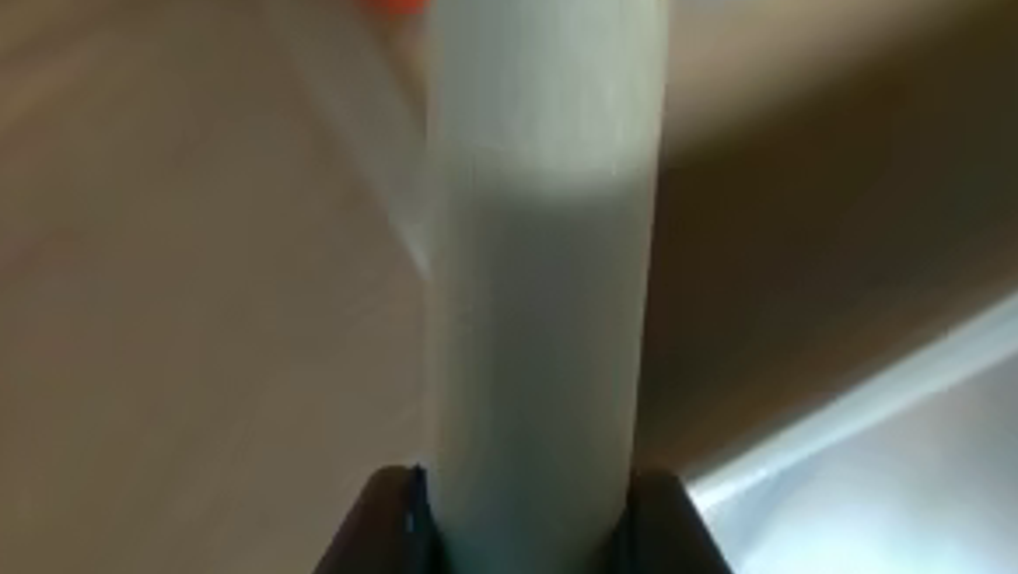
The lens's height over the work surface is 29.2 centimetres.
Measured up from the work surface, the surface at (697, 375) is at 0.0 centimetres.
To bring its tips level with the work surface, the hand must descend 19.7 centimetres.
